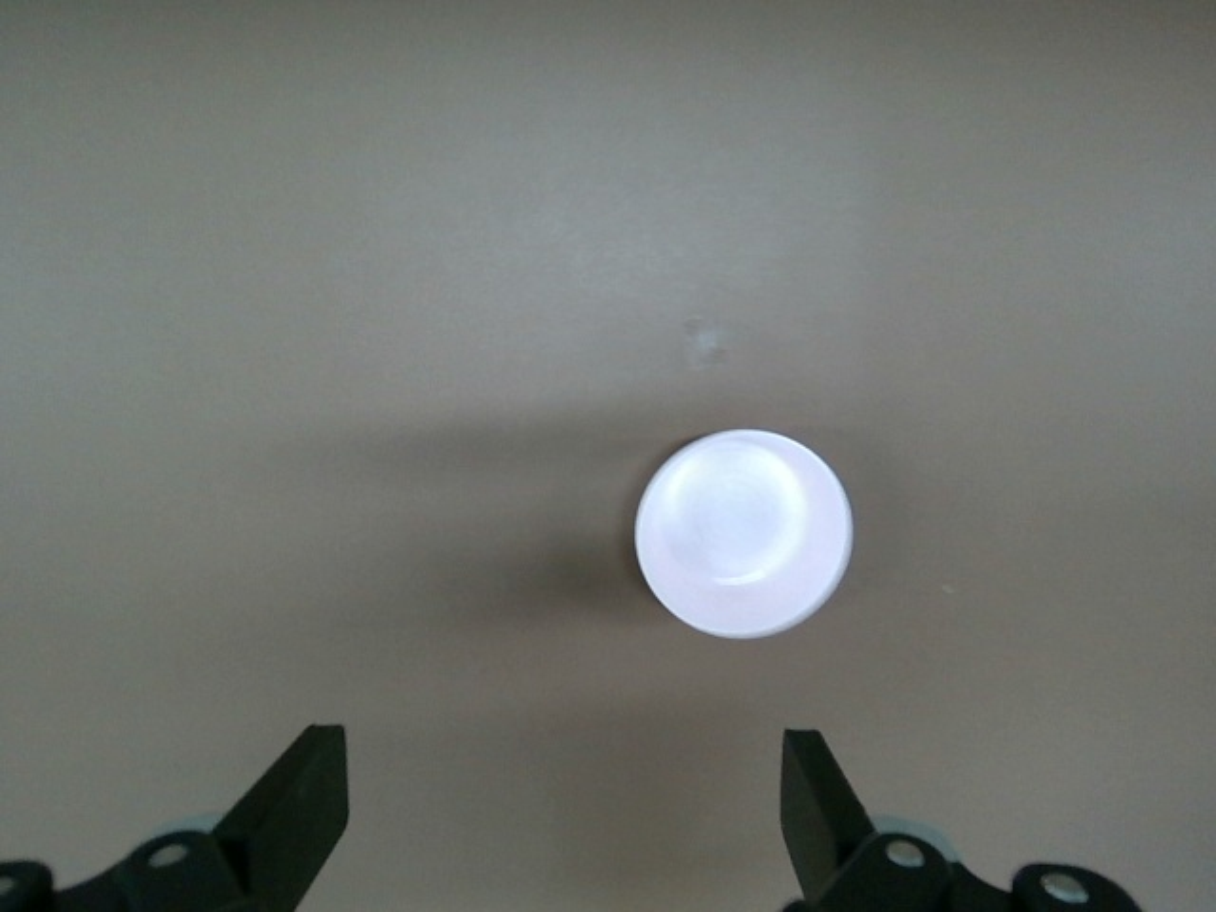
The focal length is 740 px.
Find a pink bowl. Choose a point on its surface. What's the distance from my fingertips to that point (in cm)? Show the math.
Where the fingertips would meet: at (567, 742), depth ≈ 16.4 cm
Pink bowl: at (743, 531), depth ≈ 45.7 cm
Forward = object depth - fingertip depth = 45.7 - 16.4 = 29.3 cm
Right of the fingertips ≈ 9.1 cm
Down from the fingertips ≈ -2.1 cm
Straight-line distance = sqrt(forward^2 + right^2 + down^2) = sqrt(29.3^2 + 9.1^2 + (-2.1)^2) = 30.8 cm
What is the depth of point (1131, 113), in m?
0.41
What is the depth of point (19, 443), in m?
0.44
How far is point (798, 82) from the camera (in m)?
0.41
